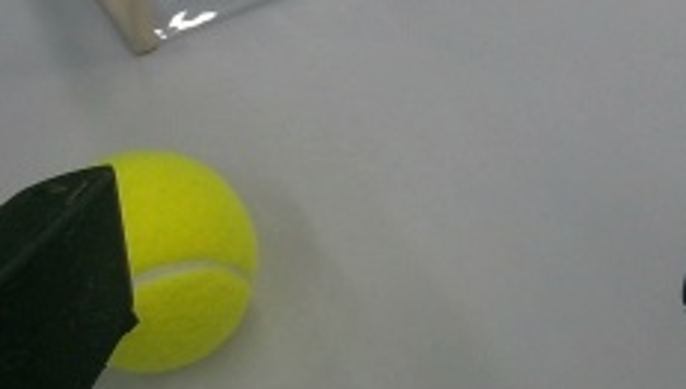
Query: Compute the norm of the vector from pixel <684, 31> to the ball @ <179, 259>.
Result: 264 mm.
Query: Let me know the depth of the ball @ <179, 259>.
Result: 176 mm.
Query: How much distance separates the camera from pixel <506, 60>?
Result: 296 mm.
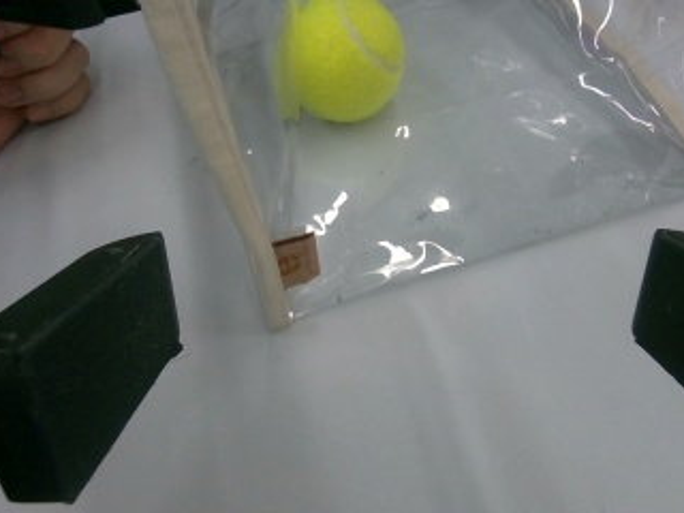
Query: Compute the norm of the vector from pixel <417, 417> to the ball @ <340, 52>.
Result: 177 mm.
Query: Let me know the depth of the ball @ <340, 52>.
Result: 231 mm.
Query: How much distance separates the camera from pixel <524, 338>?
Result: 207 mm.
